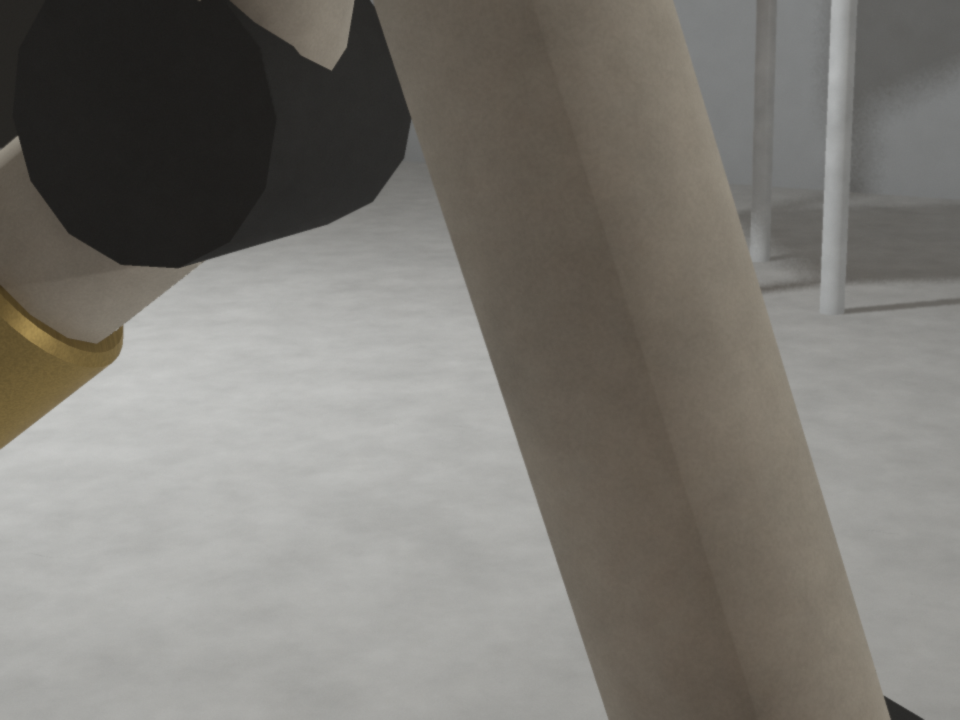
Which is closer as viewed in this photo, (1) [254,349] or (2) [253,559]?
(2) [253,559]

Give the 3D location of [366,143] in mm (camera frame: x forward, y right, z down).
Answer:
(370, -31, -59)

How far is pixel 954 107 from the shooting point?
258.5cm

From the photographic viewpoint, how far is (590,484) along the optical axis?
265 mm

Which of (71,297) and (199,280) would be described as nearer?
(71,297)

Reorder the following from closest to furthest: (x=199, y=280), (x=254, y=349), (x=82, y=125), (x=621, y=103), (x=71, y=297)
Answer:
(x=621, y=103) → (x=82, y=125) → (x=71, y=297) → (x=254, y=349) → (x=199, y=280)

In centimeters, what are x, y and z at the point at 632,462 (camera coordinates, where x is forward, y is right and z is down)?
(26.0, 2.9, 2.0)

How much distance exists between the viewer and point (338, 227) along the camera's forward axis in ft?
7.897

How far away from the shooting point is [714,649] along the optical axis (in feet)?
0.865

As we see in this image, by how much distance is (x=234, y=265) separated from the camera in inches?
79.74

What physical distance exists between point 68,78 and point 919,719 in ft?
0.841

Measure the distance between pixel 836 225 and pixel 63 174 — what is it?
133.0cm

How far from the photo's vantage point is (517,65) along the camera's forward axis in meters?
0.251

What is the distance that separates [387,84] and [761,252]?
1.638 m

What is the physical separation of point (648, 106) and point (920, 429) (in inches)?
37.15

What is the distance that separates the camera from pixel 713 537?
10.27 inches

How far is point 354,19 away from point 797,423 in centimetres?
17.3

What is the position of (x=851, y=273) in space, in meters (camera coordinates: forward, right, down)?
(1.854, 0.504, -0.117)

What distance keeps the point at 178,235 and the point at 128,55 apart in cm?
4.5

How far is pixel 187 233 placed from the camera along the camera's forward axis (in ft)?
1.097

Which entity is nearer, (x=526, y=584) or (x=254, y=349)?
(x=526, y=584)

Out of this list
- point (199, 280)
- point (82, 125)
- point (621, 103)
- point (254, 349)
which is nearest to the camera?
point (621, 103)

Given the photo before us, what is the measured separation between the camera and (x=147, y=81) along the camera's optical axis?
32.9cm
